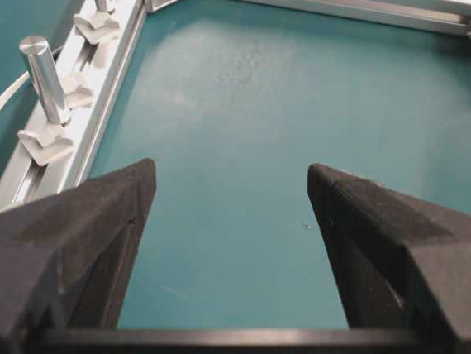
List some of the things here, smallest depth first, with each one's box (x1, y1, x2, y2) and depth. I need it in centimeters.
silver metal rod: [20, 36, 70, 125], 22.2 cm
white plastic holder: [17, 123, 74, 166], 25.2 cm
white plastic holder: [60, 71, 93, 110], 27.0 cm
white plastic holder: [74, 11, 120, 45], 29.5 cm

